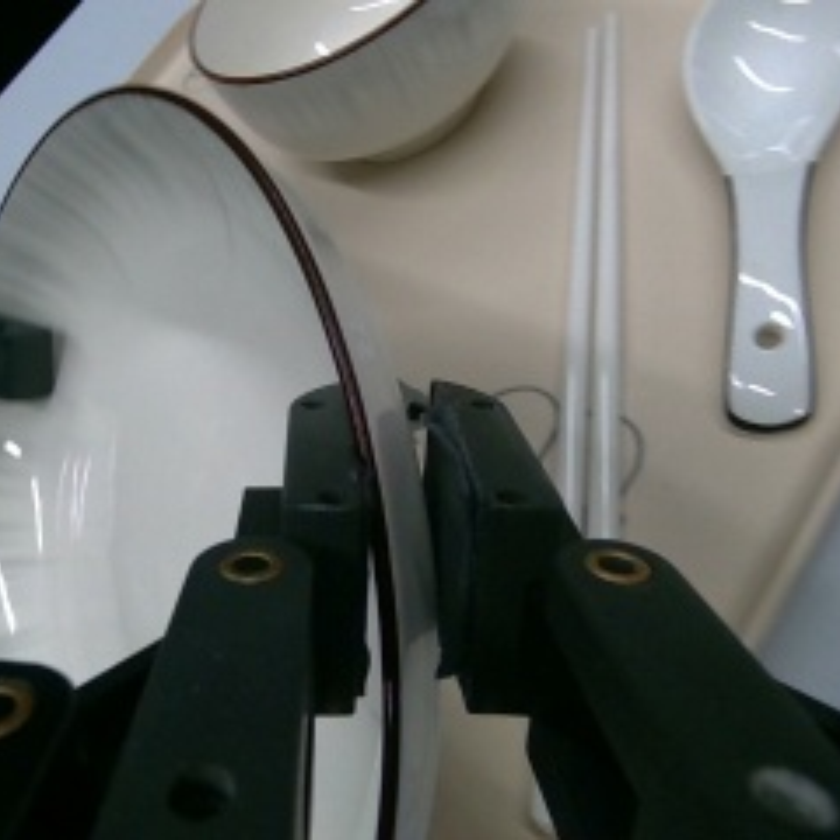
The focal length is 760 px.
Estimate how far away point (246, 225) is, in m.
0.161
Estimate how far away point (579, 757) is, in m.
0.061
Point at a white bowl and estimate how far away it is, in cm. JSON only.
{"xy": [348, 78], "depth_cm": 22.1}
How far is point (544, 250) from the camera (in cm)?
22.7
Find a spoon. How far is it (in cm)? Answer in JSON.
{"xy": [775, 50], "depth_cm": 20.1}
